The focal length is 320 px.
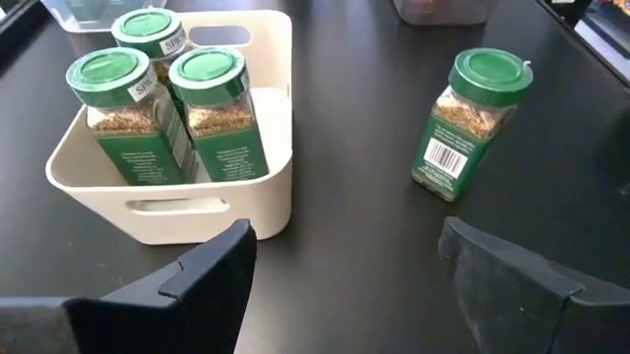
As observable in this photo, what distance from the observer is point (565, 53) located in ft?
1.30

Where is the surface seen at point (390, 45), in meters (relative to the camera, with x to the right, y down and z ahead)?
(0.093, -0.174, 0.408)

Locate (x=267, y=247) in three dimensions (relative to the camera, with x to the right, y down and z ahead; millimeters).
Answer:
(-38, 50, 239)

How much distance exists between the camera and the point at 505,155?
11.56 inches

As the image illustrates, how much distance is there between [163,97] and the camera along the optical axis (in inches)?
8.10

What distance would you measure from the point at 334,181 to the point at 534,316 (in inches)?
8.45

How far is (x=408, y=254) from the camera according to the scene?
0.770 ft

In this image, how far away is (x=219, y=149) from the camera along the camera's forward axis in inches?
8.17

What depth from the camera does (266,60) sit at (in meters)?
0.32

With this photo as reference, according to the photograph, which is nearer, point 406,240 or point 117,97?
point 117,97

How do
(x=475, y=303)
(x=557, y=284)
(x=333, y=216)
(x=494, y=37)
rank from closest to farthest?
(x=557, y=284) → (x=475, y=303) → (x=333, y=216) → (x=494, y=37)

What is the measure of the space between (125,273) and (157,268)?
2.2cm

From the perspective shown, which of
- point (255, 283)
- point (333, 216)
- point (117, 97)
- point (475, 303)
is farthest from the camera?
point (333, 216)

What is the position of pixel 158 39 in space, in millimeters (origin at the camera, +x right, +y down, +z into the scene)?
(-103, -92, 205)

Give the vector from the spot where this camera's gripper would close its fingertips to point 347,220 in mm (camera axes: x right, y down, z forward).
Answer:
(14, 12, 143)

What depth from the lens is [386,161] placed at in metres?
0.29

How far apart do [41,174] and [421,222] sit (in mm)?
332

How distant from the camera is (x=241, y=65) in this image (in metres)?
0.18

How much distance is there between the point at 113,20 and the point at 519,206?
0.52 meters

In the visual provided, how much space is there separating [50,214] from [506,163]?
39.2 centimetres

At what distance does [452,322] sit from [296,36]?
375 millimetres

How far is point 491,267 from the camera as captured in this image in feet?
0.26

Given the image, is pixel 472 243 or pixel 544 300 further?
pixel 472 243

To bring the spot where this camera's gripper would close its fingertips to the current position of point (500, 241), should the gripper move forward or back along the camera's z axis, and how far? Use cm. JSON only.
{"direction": "back", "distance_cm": 2.6}

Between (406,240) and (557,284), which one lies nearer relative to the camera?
(557,284)

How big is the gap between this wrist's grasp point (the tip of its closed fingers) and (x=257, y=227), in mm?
122

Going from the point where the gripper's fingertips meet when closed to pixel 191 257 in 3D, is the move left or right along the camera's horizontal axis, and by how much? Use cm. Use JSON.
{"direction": "left", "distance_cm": 4.0}
